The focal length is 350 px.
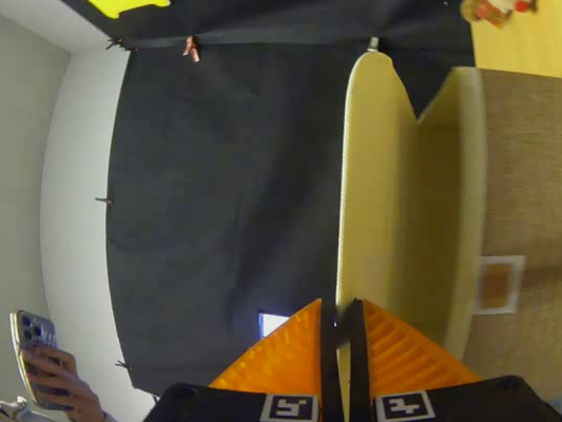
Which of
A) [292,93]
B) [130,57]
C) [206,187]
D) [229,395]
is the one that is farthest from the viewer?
[130,57]

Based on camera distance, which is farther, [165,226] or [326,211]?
[165,226]

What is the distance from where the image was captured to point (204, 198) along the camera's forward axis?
4.317 ft

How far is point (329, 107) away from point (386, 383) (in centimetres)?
110.5

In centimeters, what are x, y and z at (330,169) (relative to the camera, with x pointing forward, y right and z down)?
(111.8, 16.1, -15.5)

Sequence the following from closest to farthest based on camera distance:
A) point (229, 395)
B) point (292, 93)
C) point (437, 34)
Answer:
point (229, 395), point (437, 34), point (292, 93)

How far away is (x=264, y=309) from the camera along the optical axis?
1.25 metres

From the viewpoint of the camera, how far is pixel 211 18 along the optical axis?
3.529 ft

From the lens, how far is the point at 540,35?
0.29 m

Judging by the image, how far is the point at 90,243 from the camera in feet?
6.09

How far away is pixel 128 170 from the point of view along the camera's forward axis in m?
1.48

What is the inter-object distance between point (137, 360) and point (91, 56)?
6.924 feet

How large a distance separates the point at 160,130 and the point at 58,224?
4.147 feet

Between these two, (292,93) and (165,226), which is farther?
(165,226)

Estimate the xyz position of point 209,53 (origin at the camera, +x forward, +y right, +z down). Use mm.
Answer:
(1285, -327, -730)

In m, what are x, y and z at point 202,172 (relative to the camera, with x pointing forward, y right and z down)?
(1.313, -0.305, -0.161)

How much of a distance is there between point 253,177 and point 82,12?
3.725 feet

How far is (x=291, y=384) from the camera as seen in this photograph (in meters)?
0.09

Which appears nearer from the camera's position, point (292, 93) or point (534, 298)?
point (534, 298)

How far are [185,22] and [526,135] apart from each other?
54.06 inches

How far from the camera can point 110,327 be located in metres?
1.85

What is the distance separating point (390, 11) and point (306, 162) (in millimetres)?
632

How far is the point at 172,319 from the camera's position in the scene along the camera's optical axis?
1.40m
